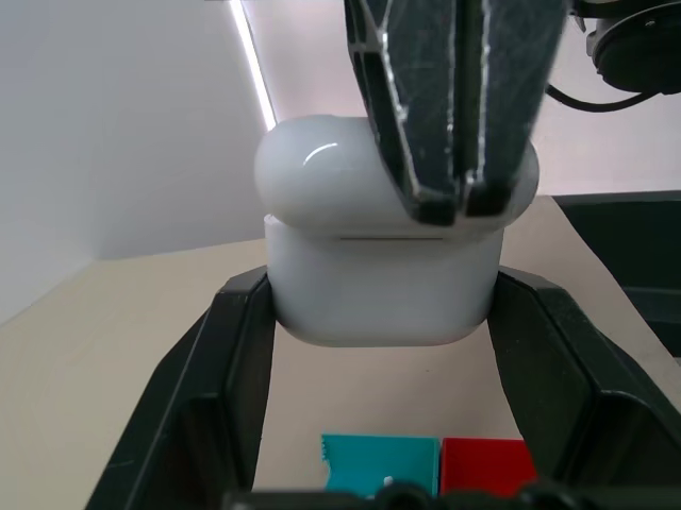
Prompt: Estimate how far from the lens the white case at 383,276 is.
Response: 8.4 cm.

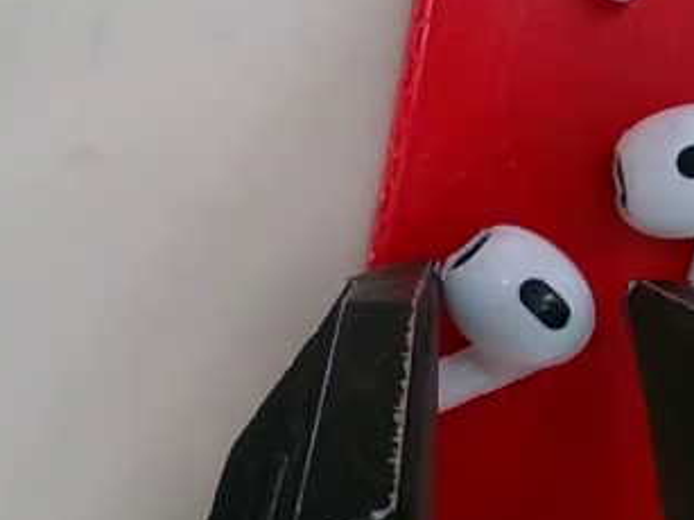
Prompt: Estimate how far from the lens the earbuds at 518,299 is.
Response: 9.8 cm.

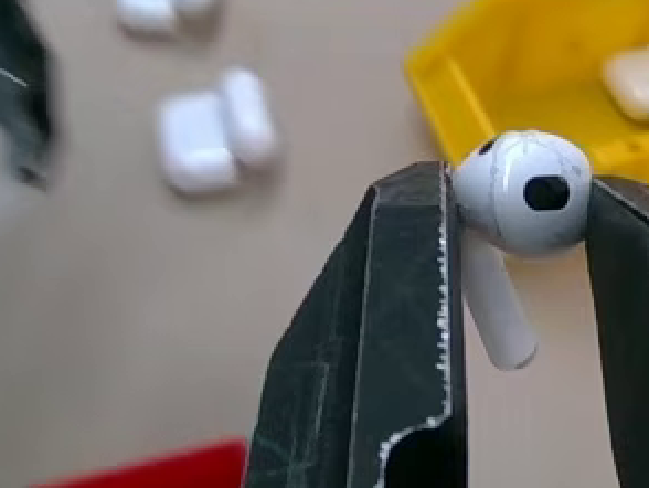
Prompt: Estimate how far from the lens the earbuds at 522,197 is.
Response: 9.2 cm.

